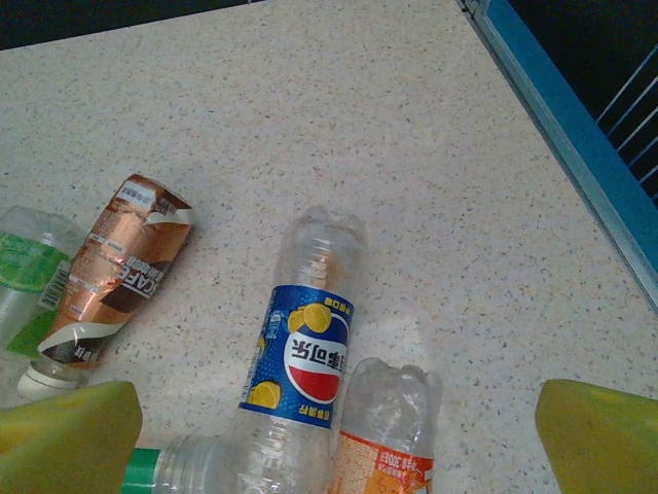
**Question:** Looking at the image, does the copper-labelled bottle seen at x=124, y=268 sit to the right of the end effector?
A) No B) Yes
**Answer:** A

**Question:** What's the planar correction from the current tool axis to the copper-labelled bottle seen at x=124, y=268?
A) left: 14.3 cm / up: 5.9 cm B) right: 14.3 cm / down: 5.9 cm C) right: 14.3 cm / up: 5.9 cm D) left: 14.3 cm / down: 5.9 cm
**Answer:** D

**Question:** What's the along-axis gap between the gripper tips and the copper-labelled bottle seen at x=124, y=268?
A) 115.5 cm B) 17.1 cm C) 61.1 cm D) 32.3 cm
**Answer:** B

